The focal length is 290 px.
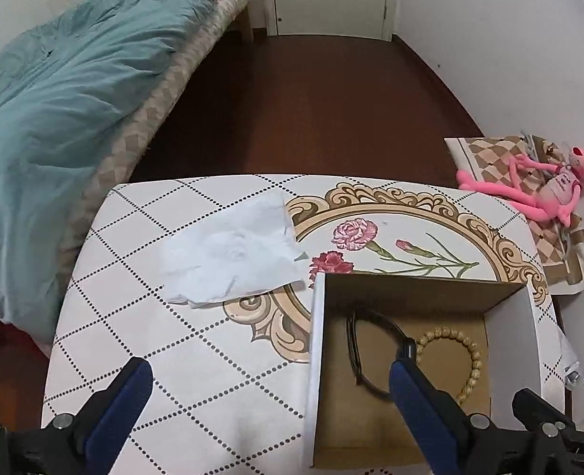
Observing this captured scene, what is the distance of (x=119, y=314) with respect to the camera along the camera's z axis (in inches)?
9.37

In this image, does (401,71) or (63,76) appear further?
(401,71)

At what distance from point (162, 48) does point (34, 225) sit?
459mm

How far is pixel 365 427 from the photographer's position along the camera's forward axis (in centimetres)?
18.5

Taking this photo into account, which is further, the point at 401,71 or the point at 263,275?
the point at 401,71

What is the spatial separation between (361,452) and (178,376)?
0.158m

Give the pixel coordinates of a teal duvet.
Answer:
[21, 143]

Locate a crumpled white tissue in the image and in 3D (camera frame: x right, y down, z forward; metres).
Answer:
(232,250), at (-0.055, 0.011, 0.266)

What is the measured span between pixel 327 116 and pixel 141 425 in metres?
1.193

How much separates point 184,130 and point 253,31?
1298 millimetres

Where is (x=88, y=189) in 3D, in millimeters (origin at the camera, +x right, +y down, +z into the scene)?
(-277, -75, 327)

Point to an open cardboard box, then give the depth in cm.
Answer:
[509,328], 18.8 cm

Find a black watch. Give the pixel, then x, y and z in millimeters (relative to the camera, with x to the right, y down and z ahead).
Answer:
[367, 356], at (63, 95, 217)

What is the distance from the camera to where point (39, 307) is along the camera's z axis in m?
0.214

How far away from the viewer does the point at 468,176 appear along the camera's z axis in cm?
62.7

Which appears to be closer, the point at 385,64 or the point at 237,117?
the point at 237,117

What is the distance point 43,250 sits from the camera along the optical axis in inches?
9.00

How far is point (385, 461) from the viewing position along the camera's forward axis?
131mm

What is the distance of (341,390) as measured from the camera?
0.663 ft

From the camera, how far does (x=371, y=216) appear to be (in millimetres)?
296

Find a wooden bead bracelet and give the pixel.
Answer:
(469, 366)

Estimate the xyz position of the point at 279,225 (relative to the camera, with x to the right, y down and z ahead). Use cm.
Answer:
(-1.2, -1.2, 27.8)
